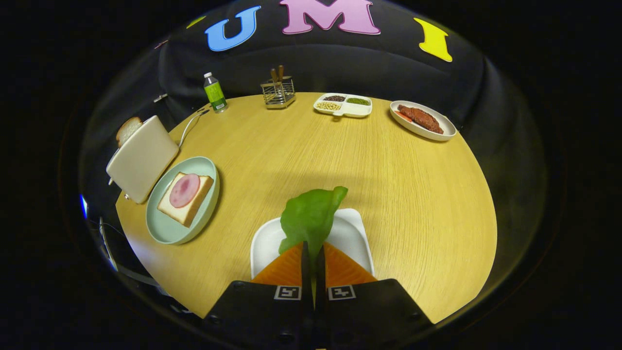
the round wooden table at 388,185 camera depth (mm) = 235
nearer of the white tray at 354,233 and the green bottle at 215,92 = white tray
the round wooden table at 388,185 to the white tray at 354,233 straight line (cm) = 11
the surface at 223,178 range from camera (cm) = 26
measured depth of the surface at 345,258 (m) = 0.11
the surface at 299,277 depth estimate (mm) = 85
